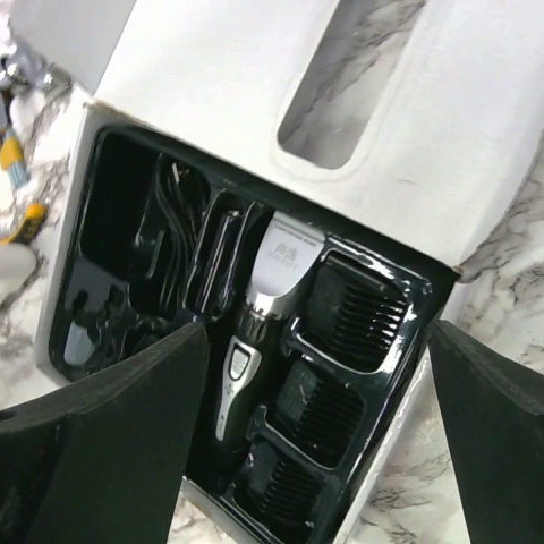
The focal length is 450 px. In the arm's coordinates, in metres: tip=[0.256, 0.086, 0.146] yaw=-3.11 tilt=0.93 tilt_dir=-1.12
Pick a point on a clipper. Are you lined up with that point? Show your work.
Clipper: pixel (266, 297)
Spot straight below the gripper: (397, 307)
Offset right in the image ≈ -0.080 m
Offset up in the image ≈ 0.002 m
Image right, in the arm's axes = (cos(yaw), sin(yaw)) = (cos(-3.11), sin(-3.11)) = (-1.000, -0.032)
Image up, in the arm's axes = (-sin(yaw), cos(yaw)) = (0.032, -1.000)
Move = offset right × image right + offset up × image up = -0.080 × (-1.000, -0.032) + 0.002 × (0.032, -1.000) = (0.080, 0.001) m
Goal = tip + move = (0.256, 0.086) + (0.080, 0.001) = (0.336, 0.087) m
Length of the move = √(0.080² + 0.001²) = 0.080 m
Lined up (within 0.02 m)? 0.080 ≥ 0.02, so no
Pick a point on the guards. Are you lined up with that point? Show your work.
Guards: pixel (349, 308)
Spot straight below the gripper: (397, 307)
Offset right in the image ≈ -0.026 m
Offset up in the image ≈ -0.002 m
Image right, in the arm's axes = (cos(yaw), sin(yaw)) = (cos(-3.11), sin(-3.11)) = (-1.000, -0.032)
Image up, in the arm's axes = (-sin(yaw), cos(yaw)) = (0.032, -1.000)
Move = offset right × image right + offset up × image up = -0.026 × (-1.000, -0.032) + (-0.002) × (0.032, -1.000) = (0.026, 0.003) m
Goal = tip + move = (0.256, 0.086) + (0.026, 0.003) = (0.282, 0.089) m
Length of the move = √(0.026² + 0.003²) = 0.026 m
Lined up (within 0.02 m)? 0.026 ≥ 0.02, so no
